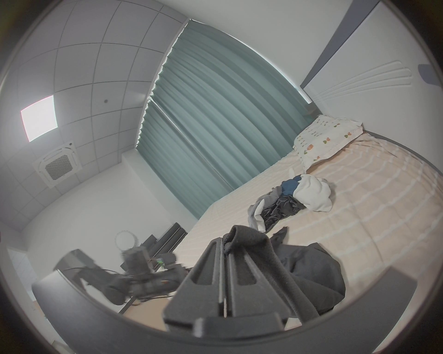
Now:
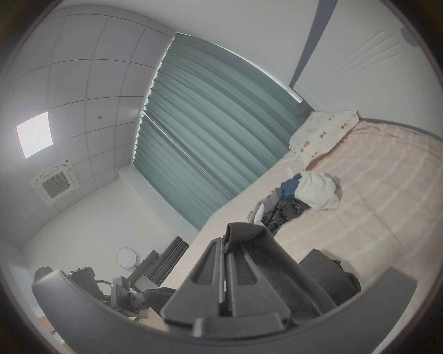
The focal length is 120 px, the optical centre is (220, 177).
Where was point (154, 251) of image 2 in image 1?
[152, 235]
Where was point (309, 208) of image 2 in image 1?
[305, 208]
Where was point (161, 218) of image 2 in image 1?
[161, 203]
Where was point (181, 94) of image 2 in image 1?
[190, 82]
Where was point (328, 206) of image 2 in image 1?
[321, 209]
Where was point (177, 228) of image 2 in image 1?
[176, 214]
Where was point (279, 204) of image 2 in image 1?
[278, 201]
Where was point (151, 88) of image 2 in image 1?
[160, 74]
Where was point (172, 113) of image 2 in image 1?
[180, 101]
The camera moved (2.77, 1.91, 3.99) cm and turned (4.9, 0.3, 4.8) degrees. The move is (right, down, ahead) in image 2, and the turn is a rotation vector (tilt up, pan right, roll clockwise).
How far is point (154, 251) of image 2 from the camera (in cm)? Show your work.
Same point in image 1: (152, 235)
Lens distortion: too large to triangulate
Estimated depth ≈ 212.9 cm
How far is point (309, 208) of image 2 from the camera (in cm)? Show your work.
Same point in image 1: (305, 208)
Lens distortion: too large to triangulate
Estimated depth ≈ 40.1 cm
